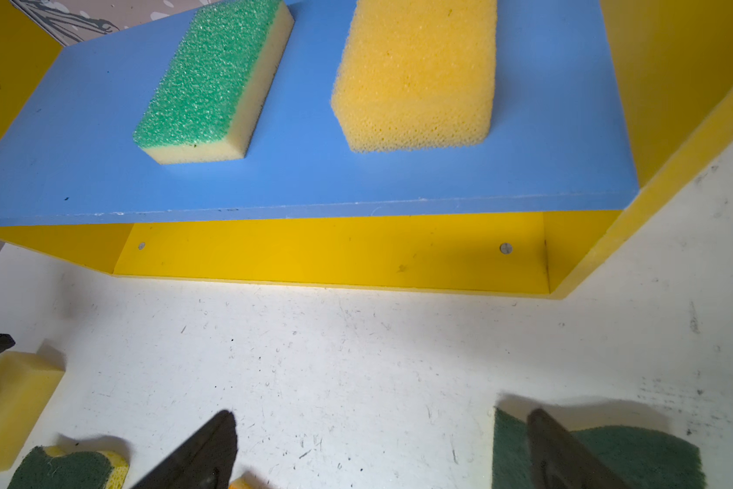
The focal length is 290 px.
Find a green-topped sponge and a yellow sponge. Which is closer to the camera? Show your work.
Green-topped sponge: at (198, 120), depth ~ 16.6 cm
Yellow sponge: at (416, 77), depth ~ 12.5 cm
Depths: 12.5 < 16.6
Answer: yellow sponge
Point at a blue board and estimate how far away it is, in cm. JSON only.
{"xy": [65, 171], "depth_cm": 22.5}
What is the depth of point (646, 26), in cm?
10.6
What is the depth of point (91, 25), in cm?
53.2
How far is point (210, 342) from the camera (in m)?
0.30
